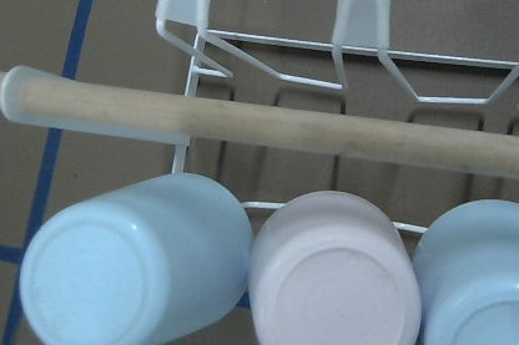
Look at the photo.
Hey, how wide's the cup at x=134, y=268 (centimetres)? Approximately 5.9 centimetres.
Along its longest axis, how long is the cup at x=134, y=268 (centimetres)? I'd guess 9.8 centimetres.
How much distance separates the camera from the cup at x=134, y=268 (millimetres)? About 202 millimetres from the camera.
